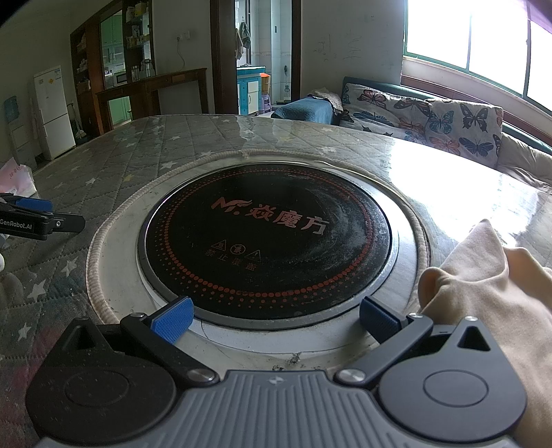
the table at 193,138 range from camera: 43 cm
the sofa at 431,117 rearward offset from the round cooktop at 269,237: 108 cm
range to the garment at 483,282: 12 cm
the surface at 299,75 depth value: 176 cm
